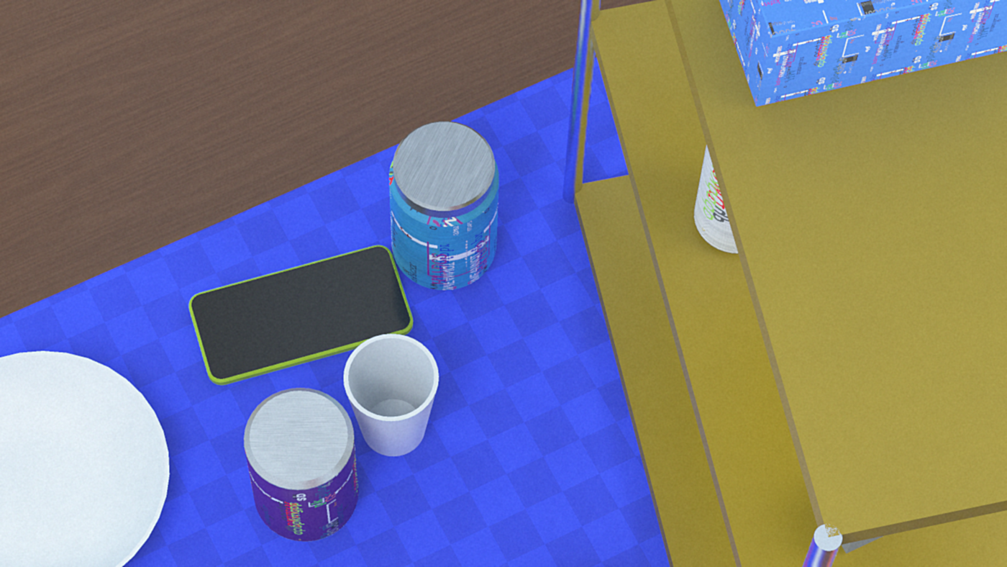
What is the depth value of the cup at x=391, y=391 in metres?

1.89 m.

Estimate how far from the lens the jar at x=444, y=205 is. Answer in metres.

1.82 m.

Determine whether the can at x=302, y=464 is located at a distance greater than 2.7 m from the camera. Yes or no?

No.

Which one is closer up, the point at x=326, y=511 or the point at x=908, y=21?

The point at x=908, y=21.

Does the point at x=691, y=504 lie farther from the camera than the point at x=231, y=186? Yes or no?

No.

